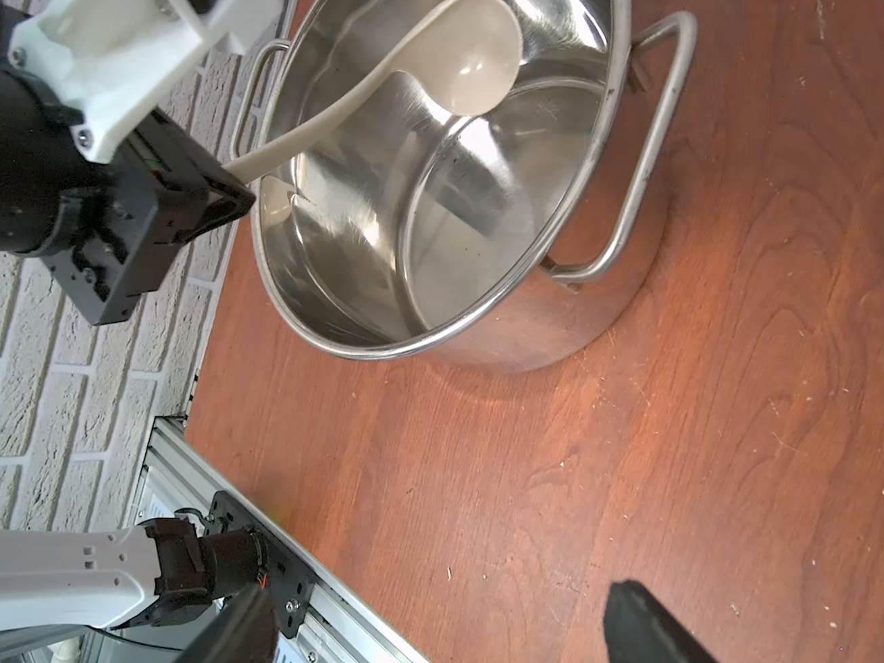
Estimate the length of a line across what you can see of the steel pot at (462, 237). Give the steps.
True span ~ 22.1 cm
Opposite edges: (314, 345), (691, 55)
Span in the image = sqrt((691 - 314)**2 + (345 - 55)**2) = 476 px
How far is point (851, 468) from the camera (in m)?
0.258
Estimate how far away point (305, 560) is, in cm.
48.3
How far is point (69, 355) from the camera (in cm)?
61.2
